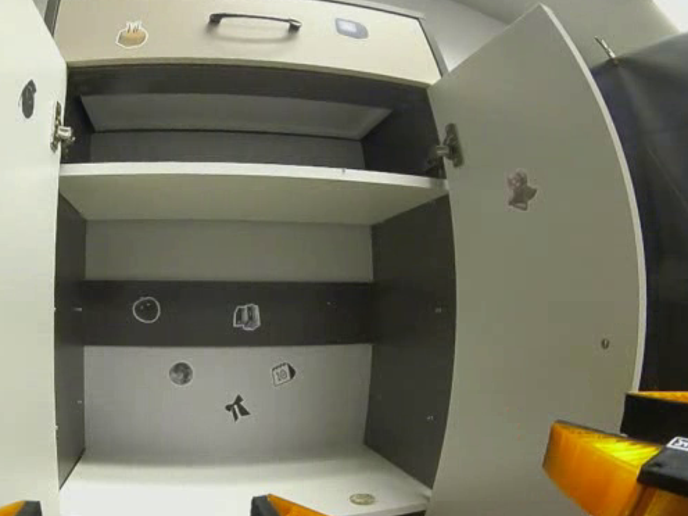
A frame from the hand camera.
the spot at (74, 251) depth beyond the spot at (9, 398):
0.304 m
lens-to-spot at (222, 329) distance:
0.695 m
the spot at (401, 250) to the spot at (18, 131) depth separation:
0.433 m
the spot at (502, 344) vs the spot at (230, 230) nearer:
the spot at (502, 344)
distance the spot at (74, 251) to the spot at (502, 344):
0.573 m
